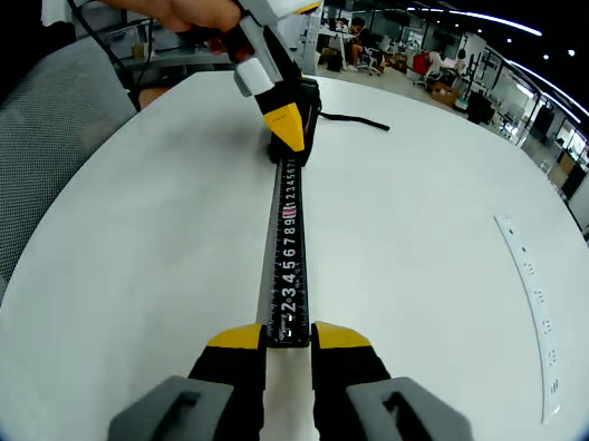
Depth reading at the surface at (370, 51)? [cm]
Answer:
339
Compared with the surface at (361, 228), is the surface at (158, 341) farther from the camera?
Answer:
No.
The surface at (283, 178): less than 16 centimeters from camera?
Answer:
No.
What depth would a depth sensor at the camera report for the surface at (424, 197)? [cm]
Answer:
24
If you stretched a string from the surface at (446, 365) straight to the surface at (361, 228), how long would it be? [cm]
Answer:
14
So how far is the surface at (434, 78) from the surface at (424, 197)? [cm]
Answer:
512
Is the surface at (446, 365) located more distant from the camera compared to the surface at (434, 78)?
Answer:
No.
